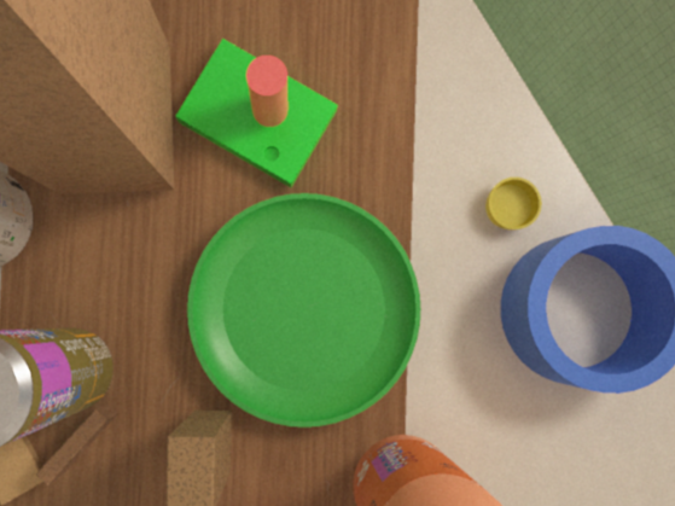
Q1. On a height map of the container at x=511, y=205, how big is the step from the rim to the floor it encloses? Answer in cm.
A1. 1.1

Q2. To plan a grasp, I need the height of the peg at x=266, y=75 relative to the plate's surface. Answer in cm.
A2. 5.6

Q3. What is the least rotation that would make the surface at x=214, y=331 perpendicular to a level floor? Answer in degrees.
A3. 62

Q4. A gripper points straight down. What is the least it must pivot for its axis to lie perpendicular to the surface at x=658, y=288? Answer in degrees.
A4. 90

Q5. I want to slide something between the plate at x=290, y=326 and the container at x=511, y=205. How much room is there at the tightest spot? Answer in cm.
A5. 6.2

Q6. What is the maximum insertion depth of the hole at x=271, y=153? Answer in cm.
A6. 0.4

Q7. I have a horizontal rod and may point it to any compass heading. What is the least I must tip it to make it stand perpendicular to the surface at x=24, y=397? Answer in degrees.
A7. 46

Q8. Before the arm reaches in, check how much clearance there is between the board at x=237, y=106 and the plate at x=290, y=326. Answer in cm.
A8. 0.8

